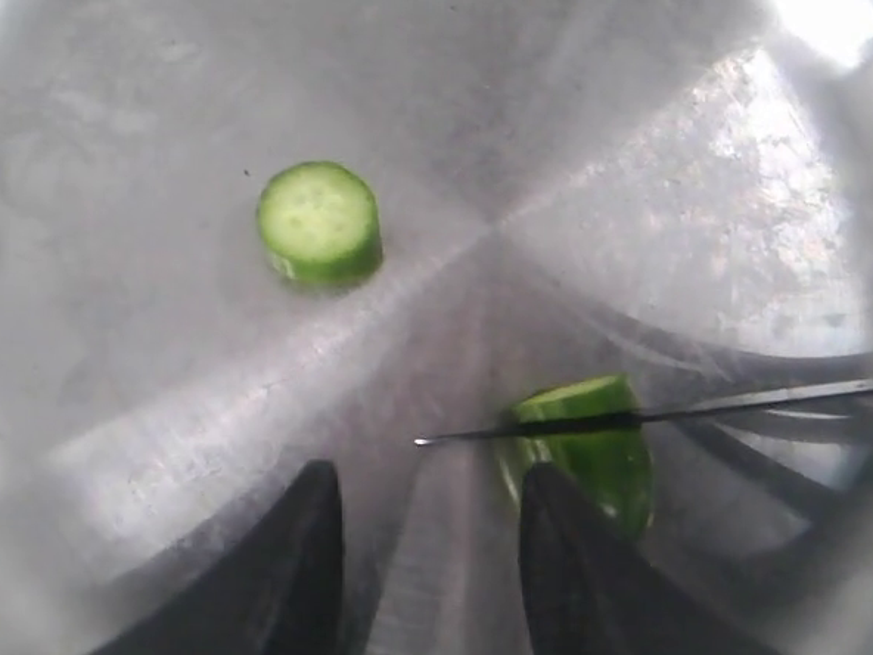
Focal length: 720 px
| Image vertical correction to aim the jaws at the steel plate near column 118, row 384 | up |
| EE vertical move in image to aim at the cut green slice | up |
| left/right shift for the vegetable | right: 3.1 centimeters |
| the steel plate forward separation from the jaw tips along the approach axis | 2.7 centimeters |
| the cut green slice left or right of hand | left |
| the cut green slice approach depth from the gripper tips | 4.7 centimeters |
